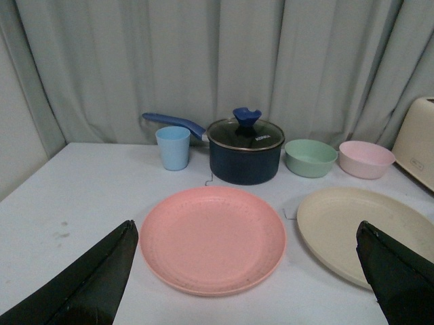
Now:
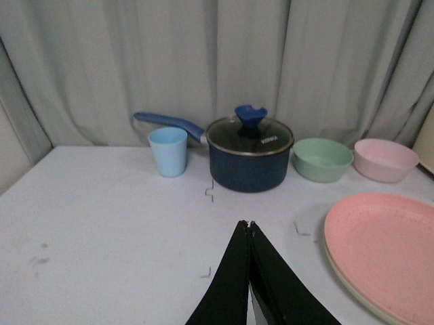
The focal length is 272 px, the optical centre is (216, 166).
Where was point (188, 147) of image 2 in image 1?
[191, 145]
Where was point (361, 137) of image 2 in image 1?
[346, 139]
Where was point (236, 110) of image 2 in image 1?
[234, 111]
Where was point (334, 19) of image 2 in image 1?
[320, 35]
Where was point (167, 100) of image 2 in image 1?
[173, 102]
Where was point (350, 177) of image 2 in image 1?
[335, 173]
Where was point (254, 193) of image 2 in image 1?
[249, 185]
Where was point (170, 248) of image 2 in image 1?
[174, 228]
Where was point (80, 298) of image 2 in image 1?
hidden
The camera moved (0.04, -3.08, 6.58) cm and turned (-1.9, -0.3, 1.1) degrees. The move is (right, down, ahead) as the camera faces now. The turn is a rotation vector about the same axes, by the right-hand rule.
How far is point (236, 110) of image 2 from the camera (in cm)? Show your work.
Match in image 1: (234, 111)
Lens distortion: small
Without the rotation = (234, 111) rotated by (1.9, 0.3, -1.1) degrees = (234, 101)
Disparity in y = 101 - 110 = -9 px, too small to triangulate
Depth ≈ 50.9 cm
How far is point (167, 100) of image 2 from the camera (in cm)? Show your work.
Match in image 1: (173, 102)
Lens distortion: small
Without the rotation = (173, 102) rotated by (1.9, 0.3, -1.1) degrees = (173, 93)
Disparity in y = 93 - 100 = -7 px, too small to triangulate
Depth ≈ 57.1 cm
